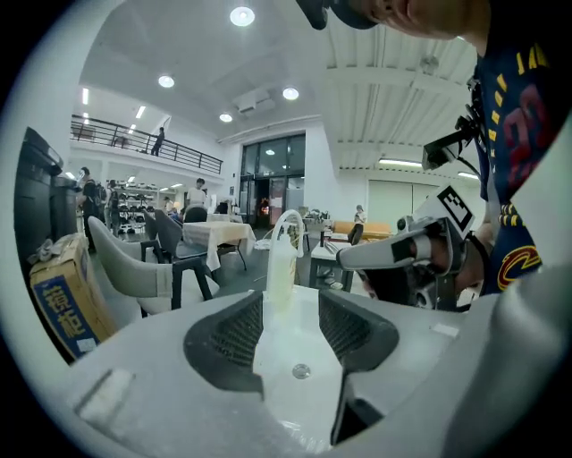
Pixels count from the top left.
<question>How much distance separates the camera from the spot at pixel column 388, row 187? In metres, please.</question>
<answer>3.997 metres</answer>
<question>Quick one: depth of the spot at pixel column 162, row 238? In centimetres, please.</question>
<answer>95.3 centimetres</answer>
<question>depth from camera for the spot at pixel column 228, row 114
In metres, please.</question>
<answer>4.100 metres</answer>
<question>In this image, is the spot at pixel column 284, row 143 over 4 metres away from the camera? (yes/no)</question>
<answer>yes</answer>
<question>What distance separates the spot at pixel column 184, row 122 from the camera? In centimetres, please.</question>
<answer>378.2 centimetres</answer>
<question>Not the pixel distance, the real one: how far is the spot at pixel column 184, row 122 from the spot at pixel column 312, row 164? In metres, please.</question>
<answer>5.422 metres</answer>
